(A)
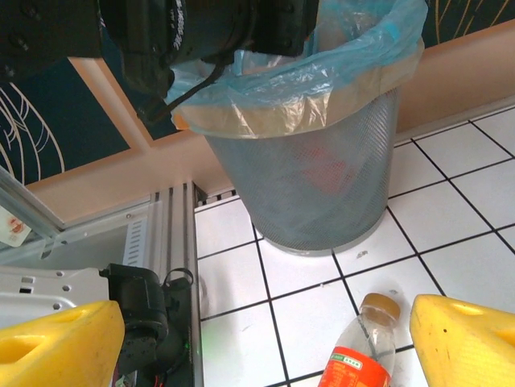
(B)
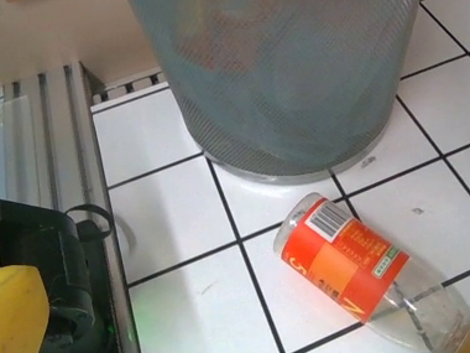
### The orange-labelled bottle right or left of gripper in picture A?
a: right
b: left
a: right

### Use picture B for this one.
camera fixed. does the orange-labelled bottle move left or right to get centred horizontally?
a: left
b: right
a: left

